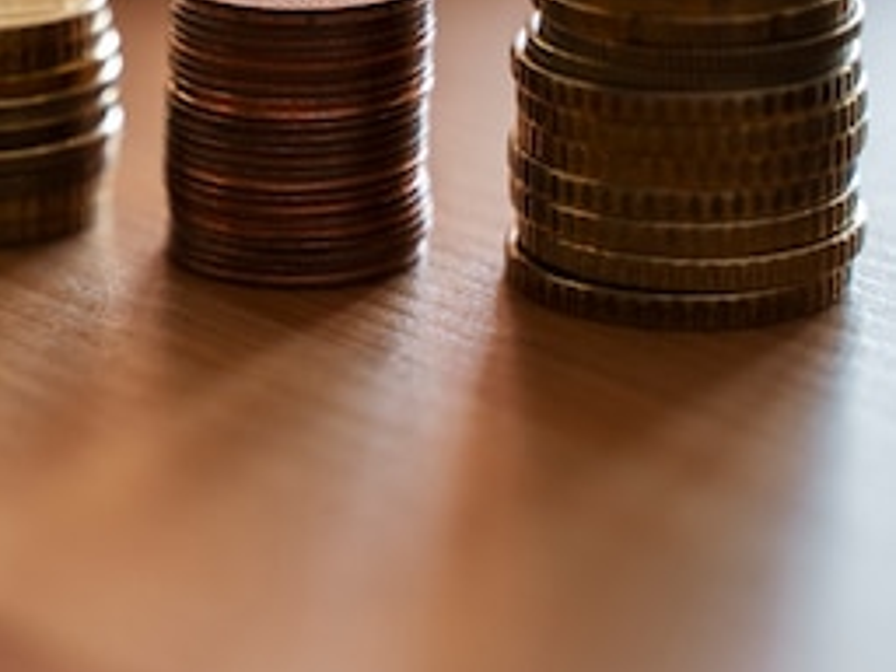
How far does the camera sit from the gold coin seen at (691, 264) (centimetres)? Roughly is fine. About 37 centimetres from the camera.
